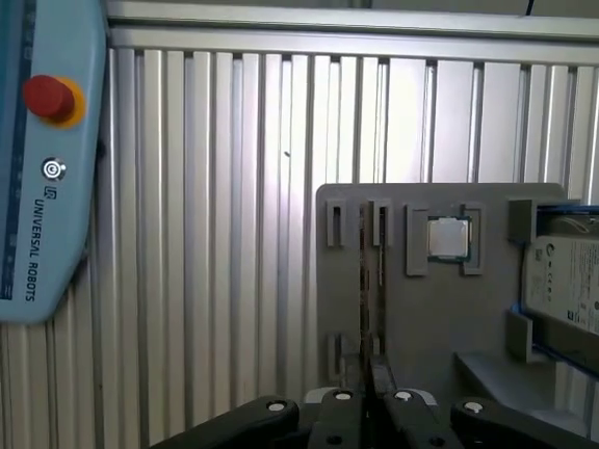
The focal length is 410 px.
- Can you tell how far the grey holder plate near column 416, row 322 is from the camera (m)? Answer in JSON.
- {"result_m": 0.346}
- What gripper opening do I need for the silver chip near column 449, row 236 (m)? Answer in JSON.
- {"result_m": 0.032}
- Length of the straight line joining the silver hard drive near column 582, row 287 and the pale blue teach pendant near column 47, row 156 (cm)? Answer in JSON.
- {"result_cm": 38.9}
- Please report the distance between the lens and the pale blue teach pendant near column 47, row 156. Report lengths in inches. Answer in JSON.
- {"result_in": 12.0}
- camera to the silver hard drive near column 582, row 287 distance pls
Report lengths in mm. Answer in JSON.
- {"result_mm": 263}
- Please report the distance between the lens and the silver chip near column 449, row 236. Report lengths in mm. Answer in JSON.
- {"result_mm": 332}
